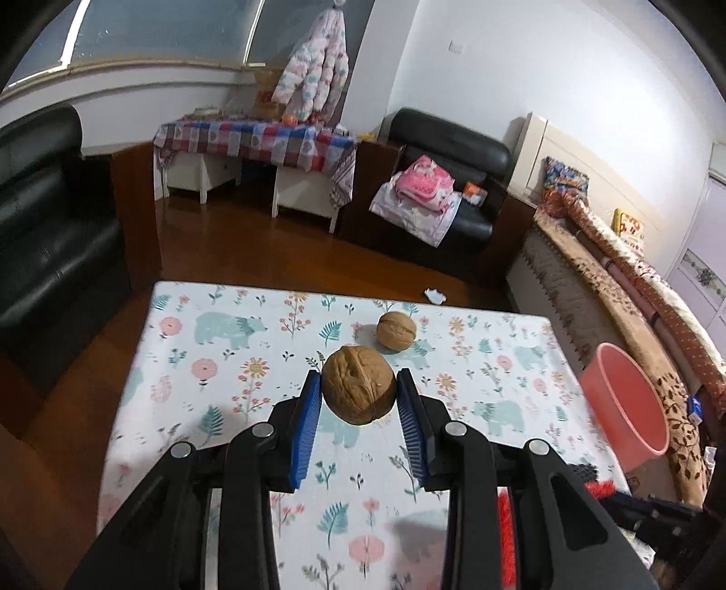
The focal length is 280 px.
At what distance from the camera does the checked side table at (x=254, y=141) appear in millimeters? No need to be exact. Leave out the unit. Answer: 1180
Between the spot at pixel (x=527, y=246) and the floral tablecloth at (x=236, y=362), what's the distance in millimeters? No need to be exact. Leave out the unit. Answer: 1412
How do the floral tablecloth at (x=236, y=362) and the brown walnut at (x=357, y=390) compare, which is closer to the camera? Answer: brown walnut
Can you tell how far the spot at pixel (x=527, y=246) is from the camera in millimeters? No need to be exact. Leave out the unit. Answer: 1206
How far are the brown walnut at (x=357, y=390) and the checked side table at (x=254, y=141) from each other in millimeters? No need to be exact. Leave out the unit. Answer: 1492
